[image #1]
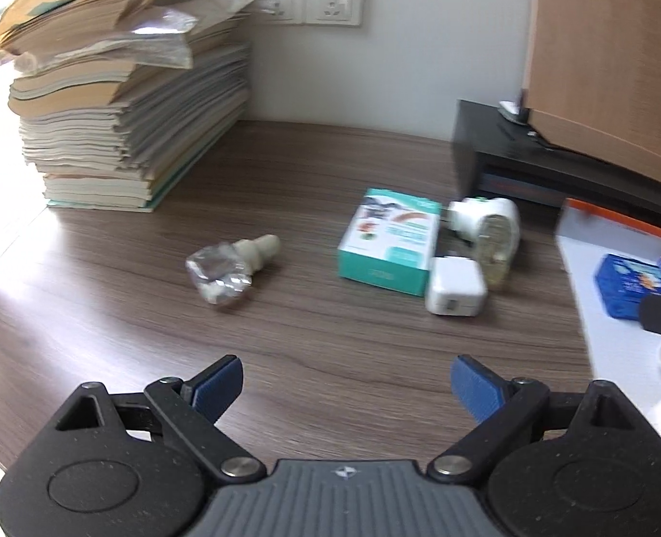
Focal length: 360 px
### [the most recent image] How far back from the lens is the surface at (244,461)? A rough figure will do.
Somewhere near 6 centimeters.

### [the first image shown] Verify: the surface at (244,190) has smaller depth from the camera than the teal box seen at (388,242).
No

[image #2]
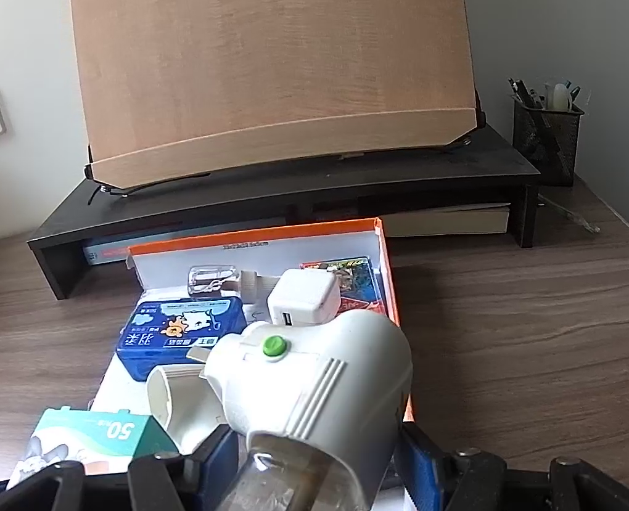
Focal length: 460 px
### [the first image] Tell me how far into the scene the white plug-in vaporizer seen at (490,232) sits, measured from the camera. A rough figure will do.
Looks like 28 centimeters.

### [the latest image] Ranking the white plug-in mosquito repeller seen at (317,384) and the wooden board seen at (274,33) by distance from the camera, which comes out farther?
The wooden board lies farther out.

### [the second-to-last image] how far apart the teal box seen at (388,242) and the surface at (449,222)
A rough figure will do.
approx 11 centimeters

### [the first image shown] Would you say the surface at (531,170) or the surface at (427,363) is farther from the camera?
The more distant is the surface at (531,170).

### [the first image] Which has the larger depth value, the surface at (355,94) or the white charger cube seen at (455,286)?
the surface at (355,94)

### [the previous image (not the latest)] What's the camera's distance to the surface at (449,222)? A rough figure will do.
The depth is 36 centimeters.

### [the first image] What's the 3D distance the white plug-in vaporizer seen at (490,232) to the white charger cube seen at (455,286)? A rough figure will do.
7 centimeters

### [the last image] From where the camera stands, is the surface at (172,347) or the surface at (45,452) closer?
The surface at (45,452) is nearer.

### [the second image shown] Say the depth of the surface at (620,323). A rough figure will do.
The depth is 31 centimeters.

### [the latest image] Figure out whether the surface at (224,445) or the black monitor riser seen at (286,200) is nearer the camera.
The surface at (224,445).

